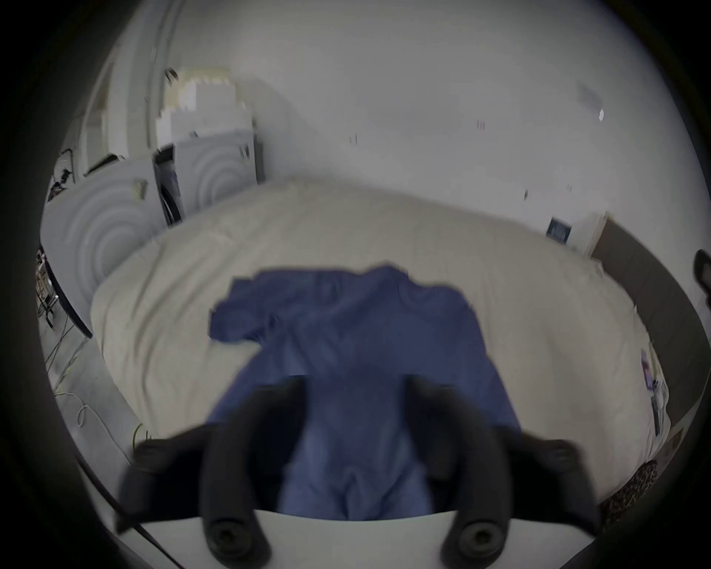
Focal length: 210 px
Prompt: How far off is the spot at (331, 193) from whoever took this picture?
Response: 83.9 cm.

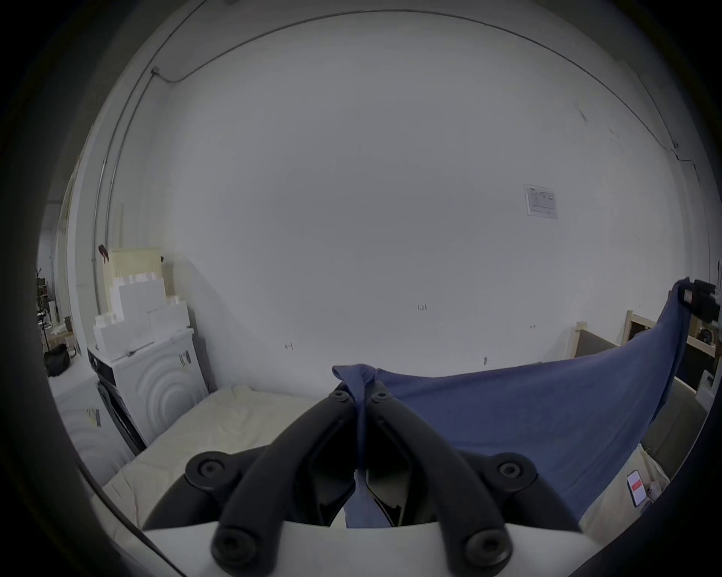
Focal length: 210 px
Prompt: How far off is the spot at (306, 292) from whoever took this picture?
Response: 95.3 cm.

